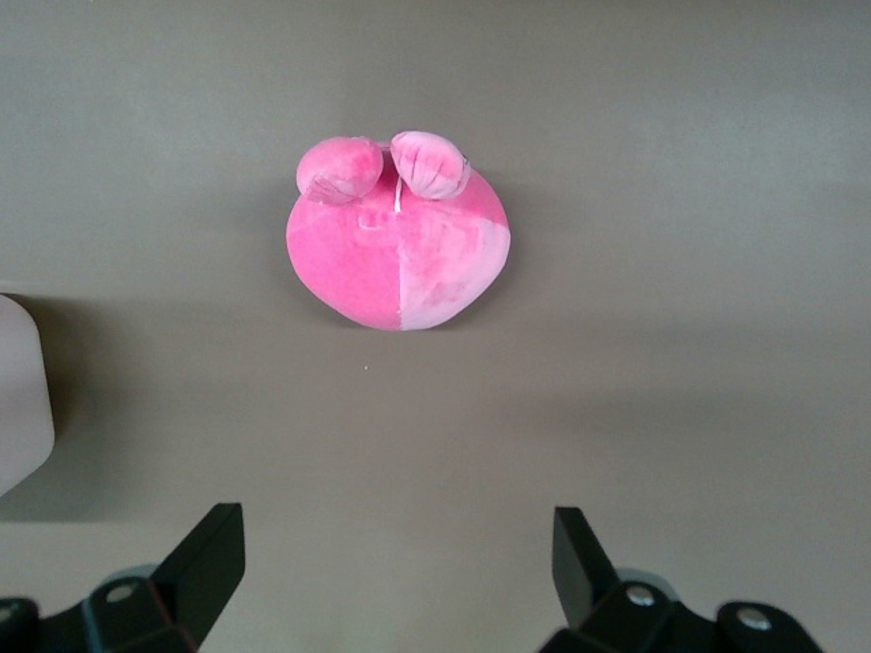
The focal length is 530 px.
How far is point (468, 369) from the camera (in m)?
0.544
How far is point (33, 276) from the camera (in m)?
0.525
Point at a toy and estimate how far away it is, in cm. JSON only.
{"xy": [399, 237], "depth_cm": 37.5}
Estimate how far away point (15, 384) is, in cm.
49.1
